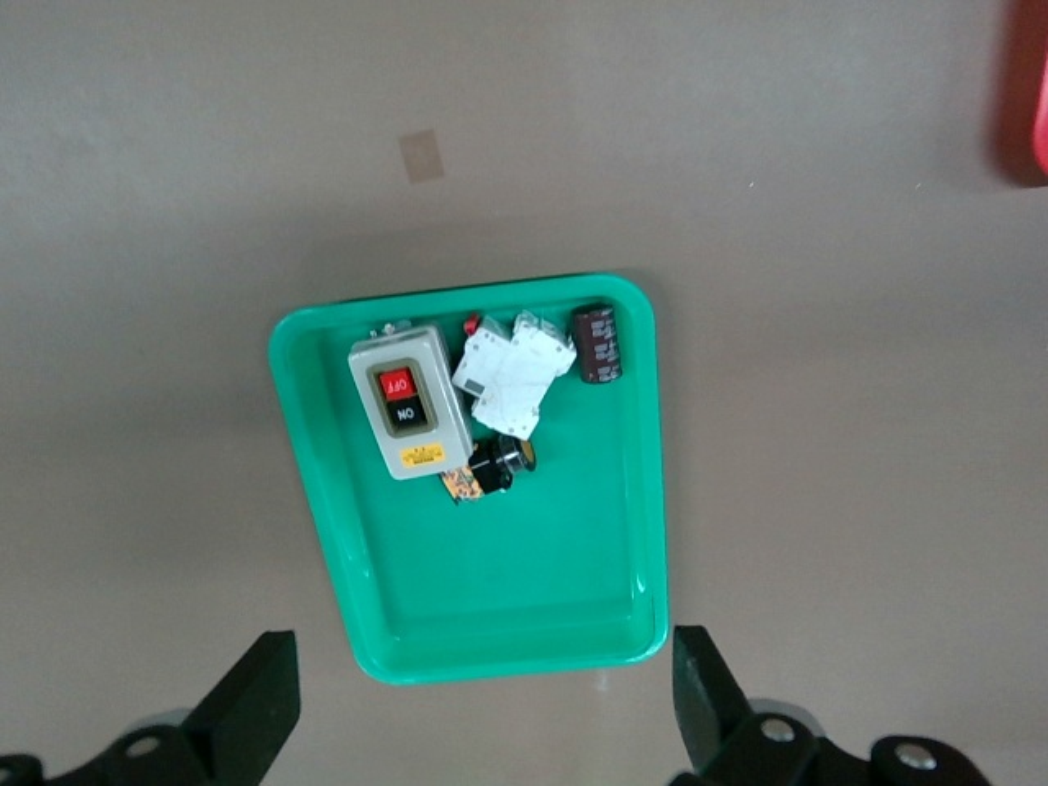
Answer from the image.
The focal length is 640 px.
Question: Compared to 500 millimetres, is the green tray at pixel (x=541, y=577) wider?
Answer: No

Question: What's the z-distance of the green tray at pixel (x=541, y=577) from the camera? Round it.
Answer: Approx. 21 inches

